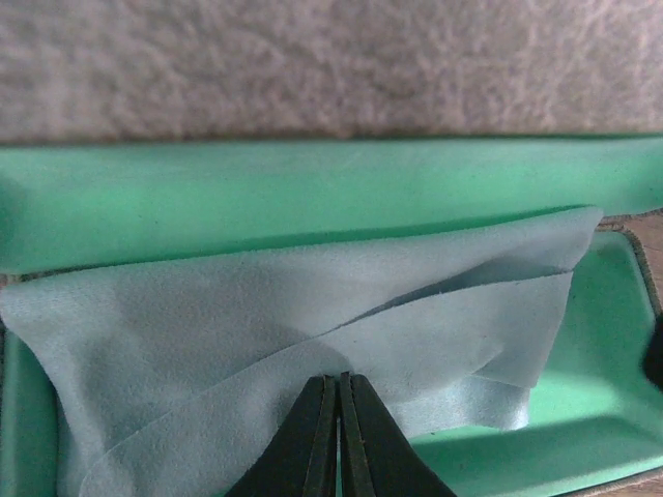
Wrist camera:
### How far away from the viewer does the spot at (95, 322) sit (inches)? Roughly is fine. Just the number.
3

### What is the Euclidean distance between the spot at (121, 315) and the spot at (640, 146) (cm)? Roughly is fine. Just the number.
13

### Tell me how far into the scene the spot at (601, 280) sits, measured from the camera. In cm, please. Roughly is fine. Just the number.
12

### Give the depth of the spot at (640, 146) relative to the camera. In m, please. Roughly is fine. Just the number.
0.10

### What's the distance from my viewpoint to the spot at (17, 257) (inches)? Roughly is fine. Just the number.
3

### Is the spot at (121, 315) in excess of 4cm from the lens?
yes

